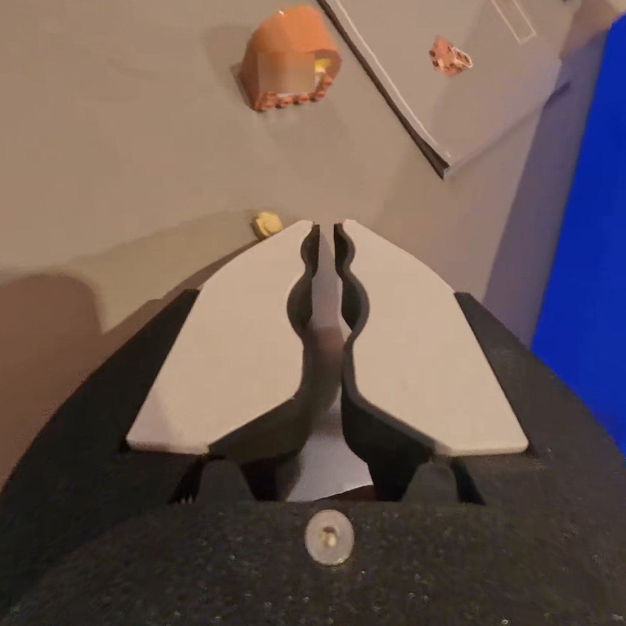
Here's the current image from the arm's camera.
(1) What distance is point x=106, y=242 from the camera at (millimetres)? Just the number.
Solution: 129
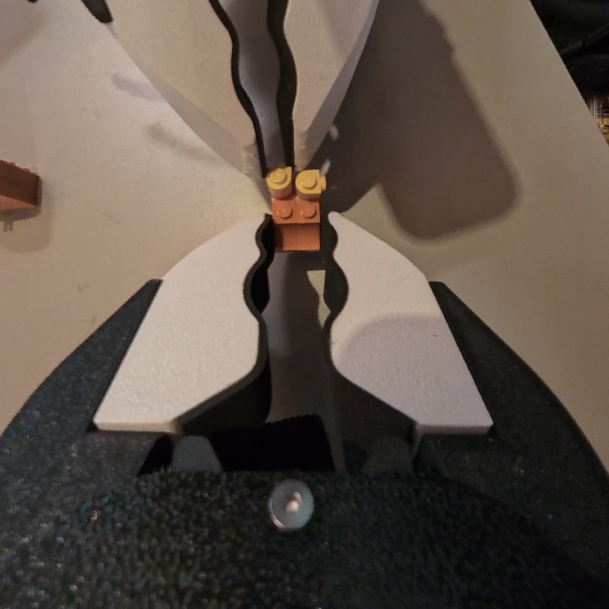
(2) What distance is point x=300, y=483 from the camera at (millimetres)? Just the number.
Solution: 56
